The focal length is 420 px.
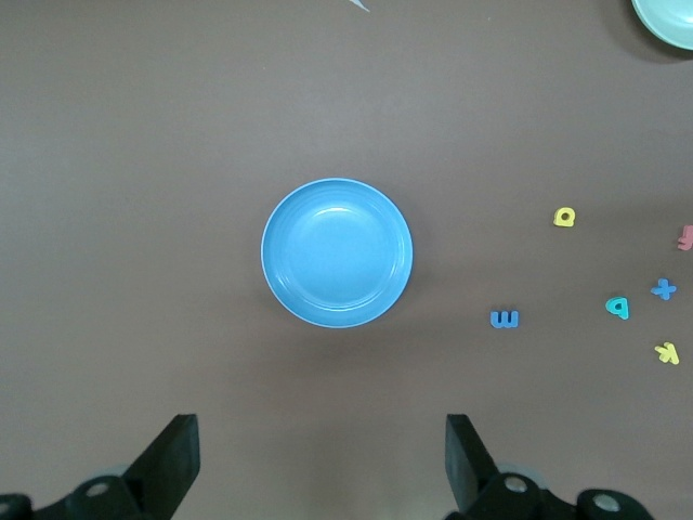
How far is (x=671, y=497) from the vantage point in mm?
631

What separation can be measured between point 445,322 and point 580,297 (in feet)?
0.62

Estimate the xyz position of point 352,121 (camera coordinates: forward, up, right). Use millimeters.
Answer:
(541, 184, 3)

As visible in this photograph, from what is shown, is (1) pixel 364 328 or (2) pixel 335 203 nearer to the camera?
(2) pixel 335 203

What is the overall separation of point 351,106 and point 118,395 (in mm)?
529

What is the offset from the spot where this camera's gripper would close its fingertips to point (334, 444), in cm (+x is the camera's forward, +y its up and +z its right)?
(45.8, -20.5, -1.3)

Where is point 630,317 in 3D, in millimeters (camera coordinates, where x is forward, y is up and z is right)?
(582, -74, 393)

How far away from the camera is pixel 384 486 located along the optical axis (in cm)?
63.3

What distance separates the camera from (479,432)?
0.61 meters

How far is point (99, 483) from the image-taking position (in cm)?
10.4

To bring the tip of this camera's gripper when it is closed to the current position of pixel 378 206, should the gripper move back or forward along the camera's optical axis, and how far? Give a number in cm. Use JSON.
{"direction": "forward", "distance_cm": 38.2}

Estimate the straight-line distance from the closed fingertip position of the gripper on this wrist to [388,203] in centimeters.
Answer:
39.8

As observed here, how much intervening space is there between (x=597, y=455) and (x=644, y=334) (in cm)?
19.5

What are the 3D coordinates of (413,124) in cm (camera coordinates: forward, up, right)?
(54.0, 18.1, 8.2)

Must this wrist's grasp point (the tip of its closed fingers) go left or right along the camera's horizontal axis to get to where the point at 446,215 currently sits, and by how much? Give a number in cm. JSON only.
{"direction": "right", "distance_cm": 13.9}

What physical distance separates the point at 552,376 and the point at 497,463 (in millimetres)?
156

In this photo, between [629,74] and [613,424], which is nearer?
[629,74]

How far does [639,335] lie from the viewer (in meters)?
0.59

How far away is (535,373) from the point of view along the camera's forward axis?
0.60 m

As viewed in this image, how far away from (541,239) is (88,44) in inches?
25.24

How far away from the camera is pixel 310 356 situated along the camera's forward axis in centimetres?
59.8

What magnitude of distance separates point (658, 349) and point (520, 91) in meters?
0.41

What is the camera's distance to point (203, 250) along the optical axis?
1.879 ft

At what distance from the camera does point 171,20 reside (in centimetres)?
52.1
